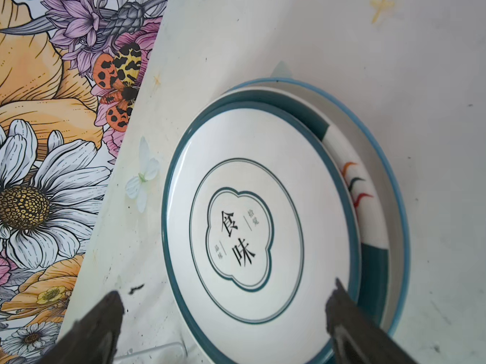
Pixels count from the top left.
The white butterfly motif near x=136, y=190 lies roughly 0.343 m from the fingertips.
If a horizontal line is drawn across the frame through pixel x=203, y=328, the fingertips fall above it.
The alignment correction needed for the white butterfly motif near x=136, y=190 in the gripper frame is 0.143 m left and 0.128 m down.
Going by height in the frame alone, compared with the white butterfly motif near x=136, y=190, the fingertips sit lower.
